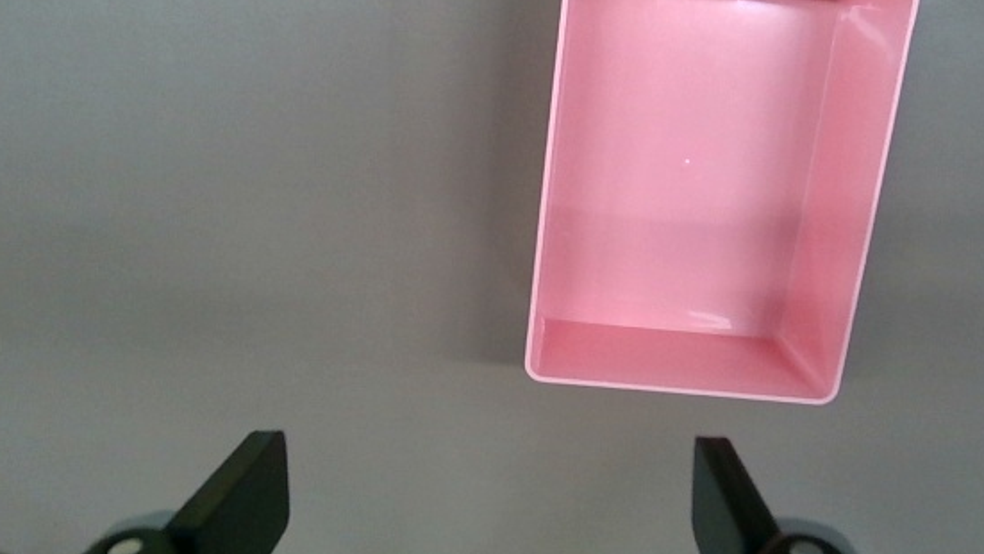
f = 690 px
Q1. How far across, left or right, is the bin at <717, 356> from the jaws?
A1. right 161 mm

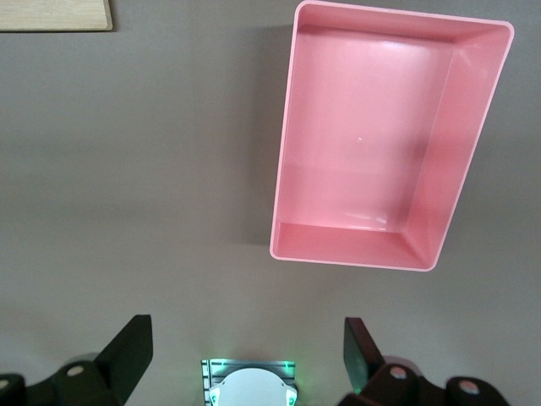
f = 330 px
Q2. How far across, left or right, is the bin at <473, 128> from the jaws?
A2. right 261 mm

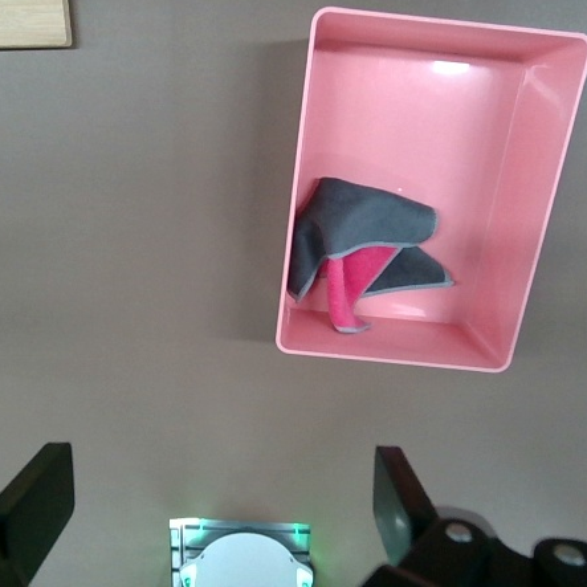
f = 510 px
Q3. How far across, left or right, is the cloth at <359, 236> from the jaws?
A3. right 119 mm

